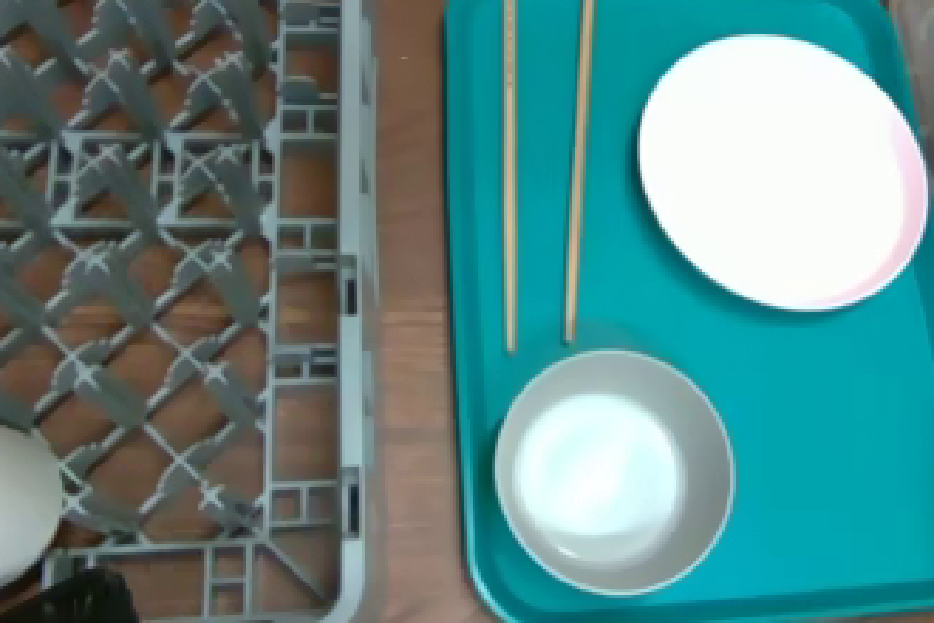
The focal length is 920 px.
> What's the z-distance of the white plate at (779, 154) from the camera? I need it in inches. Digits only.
22.9
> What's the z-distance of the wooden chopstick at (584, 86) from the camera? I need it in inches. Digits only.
22.6
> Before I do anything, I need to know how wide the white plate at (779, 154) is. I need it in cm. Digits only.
18.4
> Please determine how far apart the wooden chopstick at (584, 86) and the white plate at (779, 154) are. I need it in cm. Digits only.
13.0
